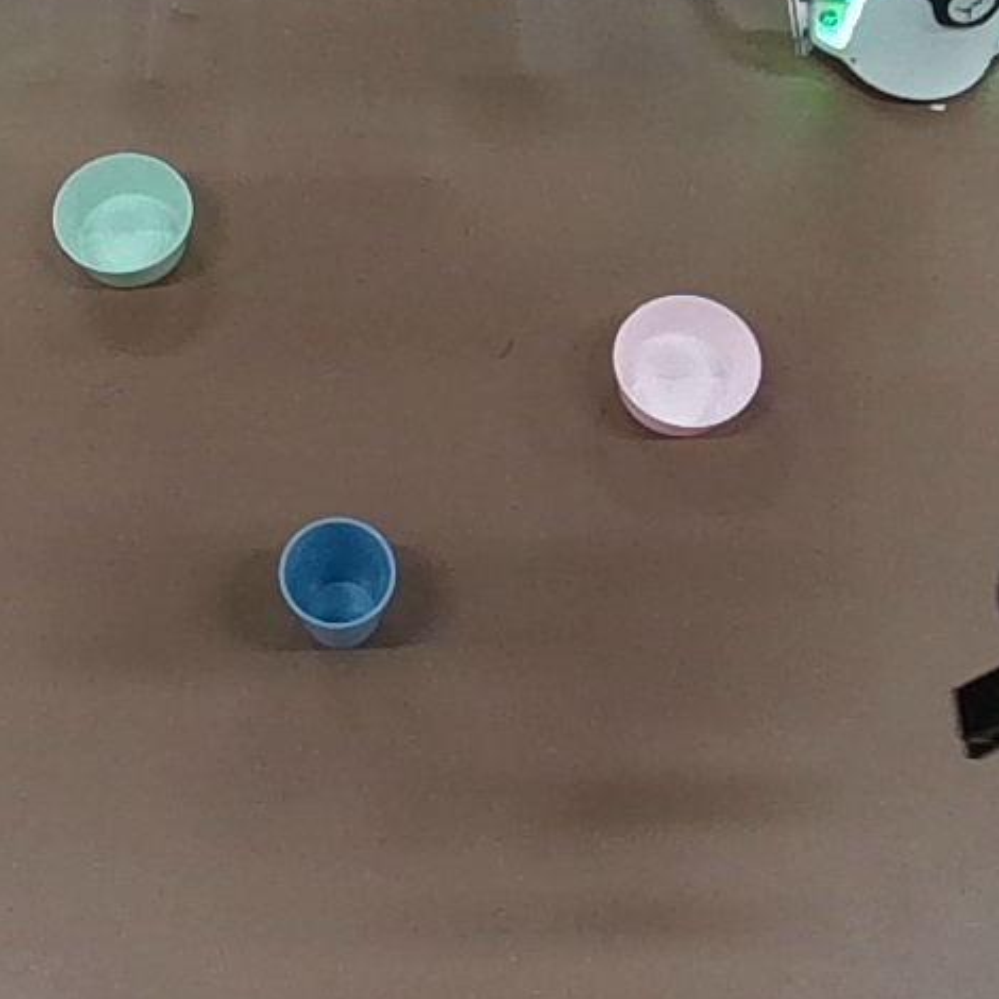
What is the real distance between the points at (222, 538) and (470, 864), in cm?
32.4
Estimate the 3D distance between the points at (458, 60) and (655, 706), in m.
0.623
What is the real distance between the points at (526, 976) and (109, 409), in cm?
56.5
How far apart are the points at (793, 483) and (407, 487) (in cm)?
31.7
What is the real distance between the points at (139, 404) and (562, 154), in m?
0.449
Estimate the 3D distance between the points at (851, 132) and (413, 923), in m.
0.804
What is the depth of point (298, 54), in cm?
130.6
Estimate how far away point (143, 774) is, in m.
1.079
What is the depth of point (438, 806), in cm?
105.6
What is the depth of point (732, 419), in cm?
116.4
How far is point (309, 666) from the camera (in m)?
1.099
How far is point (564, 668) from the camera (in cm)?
109.6
